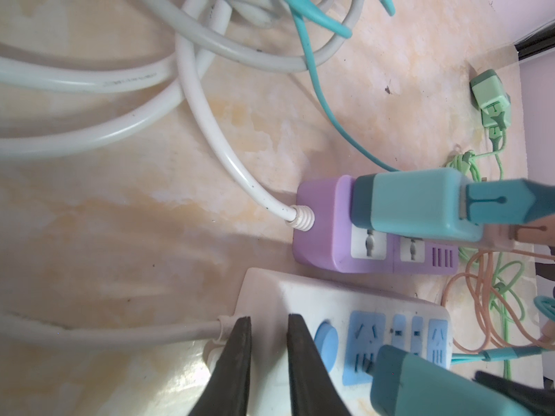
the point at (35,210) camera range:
3.0 in.
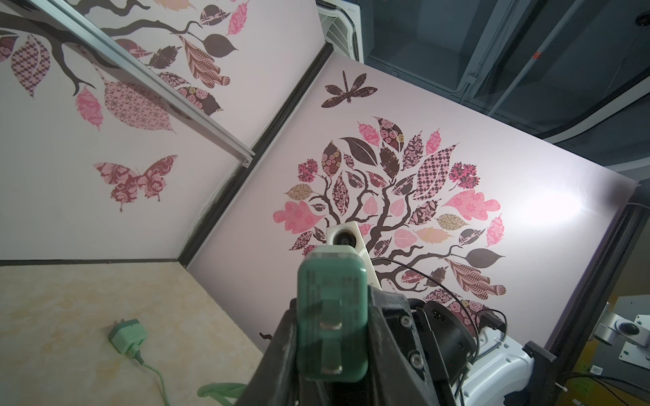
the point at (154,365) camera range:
16.7 in.
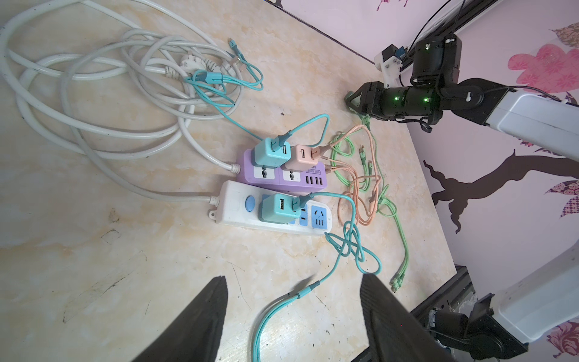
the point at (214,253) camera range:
10.2 in.
